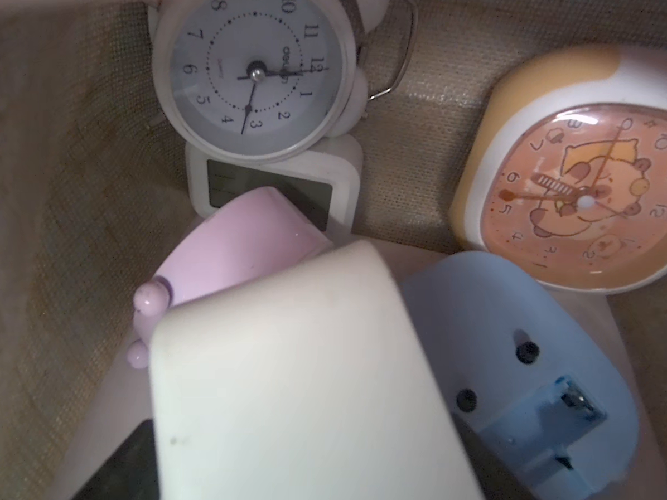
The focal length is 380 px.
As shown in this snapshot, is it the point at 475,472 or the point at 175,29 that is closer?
the point at 475,472

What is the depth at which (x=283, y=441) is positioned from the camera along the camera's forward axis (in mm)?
68

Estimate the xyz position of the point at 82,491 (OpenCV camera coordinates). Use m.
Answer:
(-0.048, 0.043, 0.067)

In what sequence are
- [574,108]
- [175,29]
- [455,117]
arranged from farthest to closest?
[455,117] → [574,108] → [175,29]

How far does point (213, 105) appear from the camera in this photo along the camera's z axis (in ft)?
0.490

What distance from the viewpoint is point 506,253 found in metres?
0.201

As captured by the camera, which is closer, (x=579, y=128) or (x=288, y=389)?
(x=288, y=389)

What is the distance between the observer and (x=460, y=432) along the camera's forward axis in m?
0.090

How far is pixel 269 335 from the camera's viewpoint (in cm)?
7.5

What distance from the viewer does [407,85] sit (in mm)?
194

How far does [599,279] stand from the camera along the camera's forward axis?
0.652 feet

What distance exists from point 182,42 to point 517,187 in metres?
0.155

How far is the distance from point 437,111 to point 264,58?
0.316 ft

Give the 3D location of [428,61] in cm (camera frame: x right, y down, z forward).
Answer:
(4.4, -8.5, 18.7)

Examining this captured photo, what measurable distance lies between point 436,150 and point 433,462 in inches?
6.60

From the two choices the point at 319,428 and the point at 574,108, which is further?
the point at 574,108

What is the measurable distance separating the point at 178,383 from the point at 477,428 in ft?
0.409

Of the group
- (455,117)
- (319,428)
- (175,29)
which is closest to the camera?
(319,428)

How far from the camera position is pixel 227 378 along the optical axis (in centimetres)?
7.1

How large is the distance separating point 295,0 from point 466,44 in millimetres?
89

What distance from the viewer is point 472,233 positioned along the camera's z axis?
200mm

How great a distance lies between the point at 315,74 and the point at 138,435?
0.130 m

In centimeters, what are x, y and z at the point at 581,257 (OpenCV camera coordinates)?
(11.6, 0.3, 19.5)
